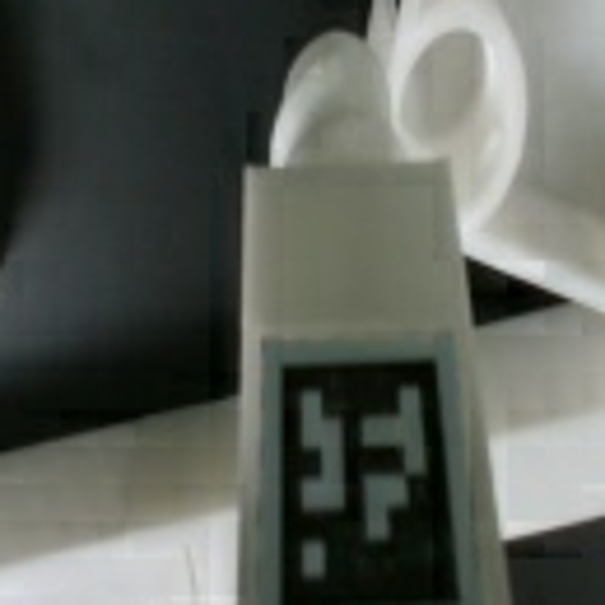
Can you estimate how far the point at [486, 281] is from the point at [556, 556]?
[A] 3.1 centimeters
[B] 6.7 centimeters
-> B
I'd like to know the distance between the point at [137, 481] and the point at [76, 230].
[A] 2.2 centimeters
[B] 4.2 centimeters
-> B
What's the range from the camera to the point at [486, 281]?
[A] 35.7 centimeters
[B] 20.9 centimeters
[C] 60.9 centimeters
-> B
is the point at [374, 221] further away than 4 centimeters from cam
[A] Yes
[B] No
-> A
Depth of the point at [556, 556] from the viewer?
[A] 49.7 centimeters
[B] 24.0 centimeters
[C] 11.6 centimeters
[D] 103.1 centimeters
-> B
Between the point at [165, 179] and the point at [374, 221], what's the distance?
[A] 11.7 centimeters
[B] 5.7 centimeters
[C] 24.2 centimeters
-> A
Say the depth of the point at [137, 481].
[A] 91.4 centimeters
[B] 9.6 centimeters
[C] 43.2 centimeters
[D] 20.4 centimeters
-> D
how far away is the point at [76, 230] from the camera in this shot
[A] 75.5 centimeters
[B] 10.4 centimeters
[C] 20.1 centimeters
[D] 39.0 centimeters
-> C
